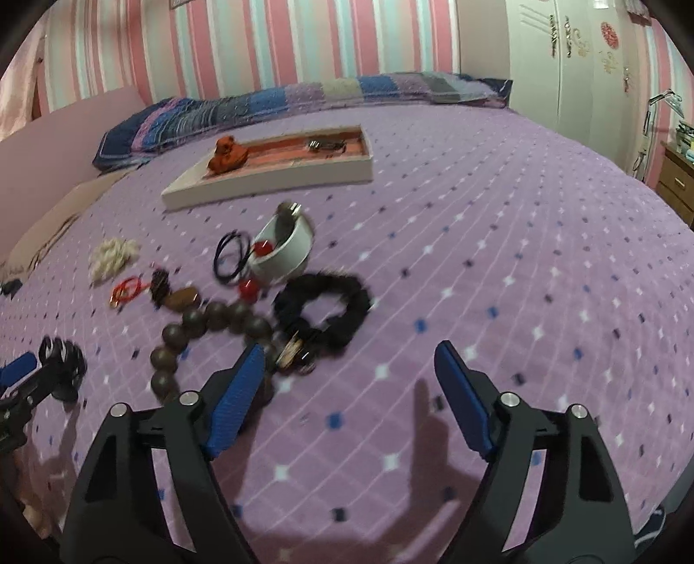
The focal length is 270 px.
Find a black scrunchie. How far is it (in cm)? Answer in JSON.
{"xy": [304, 288], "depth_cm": 17.3}
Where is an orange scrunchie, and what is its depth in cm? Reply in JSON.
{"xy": [230, 157], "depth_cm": 43.2}
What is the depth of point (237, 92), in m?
1.342
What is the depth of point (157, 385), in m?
0.123
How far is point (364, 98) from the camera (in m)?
0.957
